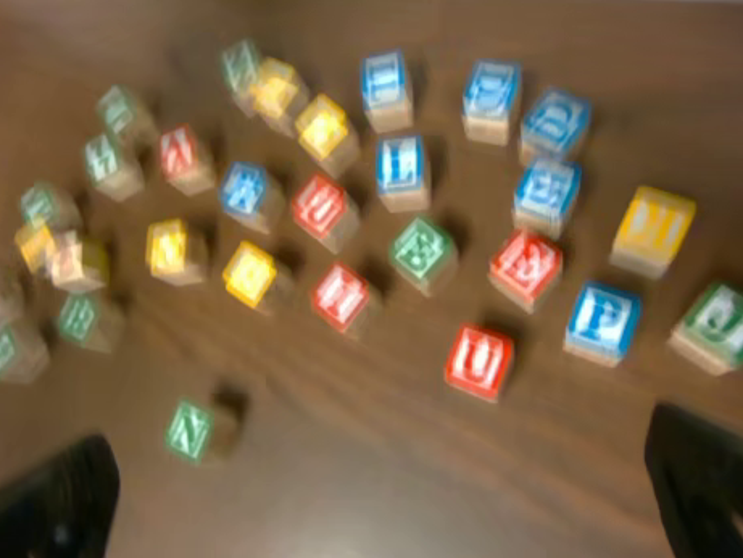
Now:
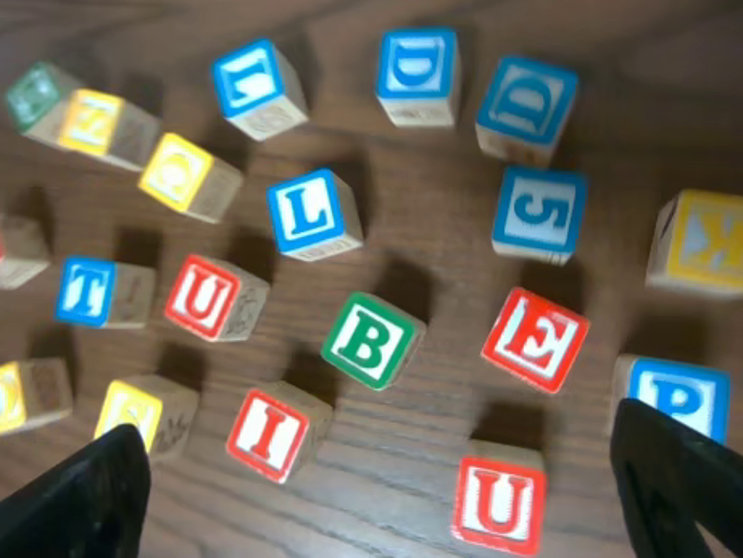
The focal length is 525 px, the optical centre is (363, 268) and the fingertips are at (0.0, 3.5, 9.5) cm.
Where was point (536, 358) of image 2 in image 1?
[524, 279]
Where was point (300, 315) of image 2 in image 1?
[379, 238]
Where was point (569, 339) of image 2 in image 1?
[548, 265]
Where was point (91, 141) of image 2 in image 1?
[267, 92]
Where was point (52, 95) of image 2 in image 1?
[249, 59]
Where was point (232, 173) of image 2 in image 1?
[355, 135]
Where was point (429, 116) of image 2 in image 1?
[492, 118]
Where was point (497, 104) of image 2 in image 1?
[536, 115]
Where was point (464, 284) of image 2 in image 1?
[491, 233]
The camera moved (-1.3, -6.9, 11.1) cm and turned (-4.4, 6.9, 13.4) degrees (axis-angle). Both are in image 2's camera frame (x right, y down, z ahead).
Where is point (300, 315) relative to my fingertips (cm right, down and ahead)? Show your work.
Same point in image 1: (379, 238)
Lens distortion: small
Corrected for the turn = (379, 238) rotated by (4.4, -6.9, -13.4) degrees = (304, 202)
Parallax in y = 202 - 315 = -113 px
Pixels from centre = 202 - 268 = -66 px
Depth = (focal length * move down - pixels from centre * move ahead) / parallax = (525 * (-6.9) - (-66) * 11.1) / (-113) = (-3622.5 - (-732.6)) / (-113) = -2889.9 / (-113) = 25.6 cm
Right of the camera = (x - centre x) * depth / focal length = (300 - 363) * 25.6 / 525 = -3.1 cm
Down from the camera = (y - centre y) * depth / focal length = (315 - 268) * 25.6 / 525 = 2.3 cm
Offset = (right, down, depth) - fingertips = (-3.1, 2.3, 25.6) - (0.0, 3.5, 9.5) = (-3.1, -1.2, 16.1) cm
Between the fingers? no
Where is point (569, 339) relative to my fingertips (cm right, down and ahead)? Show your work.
Same point in image 1: (548, 265)
Lens distortion: small
Corrected for the turn = (548, 265) rotated by (4.4, -6.9, -13.4) degrees = (471, 191)
Parallax in y = 191 - 339 = -148 px
Pixels from centre = 191 - 268 = -77 px
Depth = (focal length * move down - pixels from centre * move ahead) / parallax = (525 * (-6.9) - (-77) * 11.1) / (-148) = (-3622.5 - (-854.7)) / (-148) = -2767.8 / (-148) = 18.7 cm
Right of the camera = (x - centre x) * depth / focal length = (569 - 363) * 18.7 / 525 = 7.3 cm
Down from the camera = (y - centre y) * depth / focal length = (339 - 268) * 18.7 / 525 = 2.5 cm
Offset = (right, down, depth) - fingertips = (7.3, 2.5, 18.7) - (0.0, 3.5, 9.5) = (7.3, -1.0, 9.2) cm
Between the fingers? no
